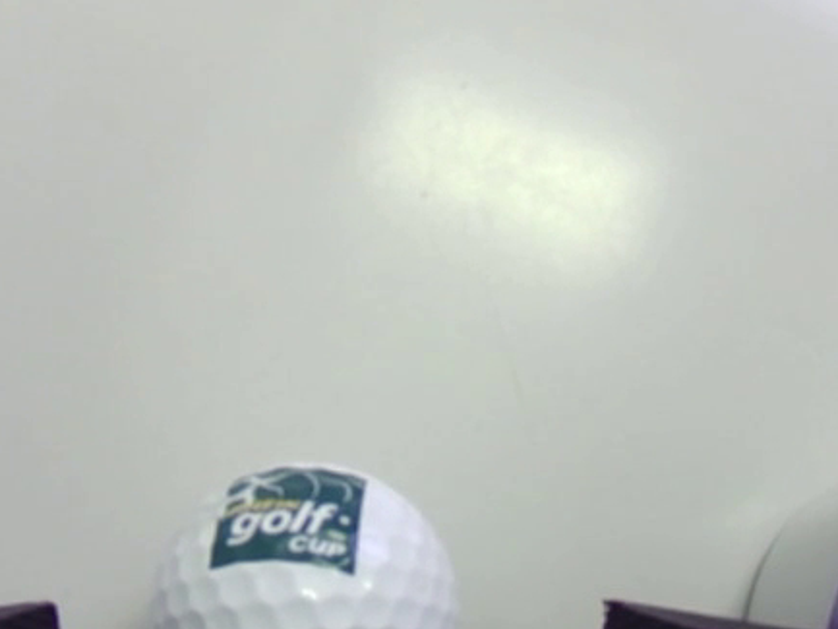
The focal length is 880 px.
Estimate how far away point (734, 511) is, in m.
0.152
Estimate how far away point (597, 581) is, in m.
0.148
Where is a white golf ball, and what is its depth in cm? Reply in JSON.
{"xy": [304, 614], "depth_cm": 10.4}
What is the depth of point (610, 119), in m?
0.173
